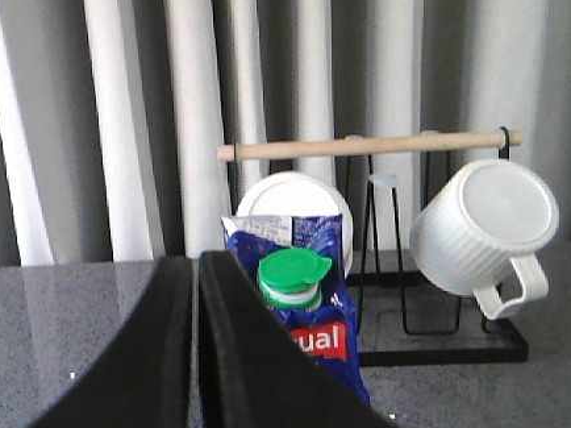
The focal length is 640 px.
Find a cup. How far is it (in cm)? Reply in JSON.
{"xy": [491, 217], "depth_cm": 46.3}
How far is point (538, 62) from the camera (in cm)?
63.9
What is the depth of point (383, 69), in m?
0.630
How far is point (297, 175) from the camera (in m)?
0.497
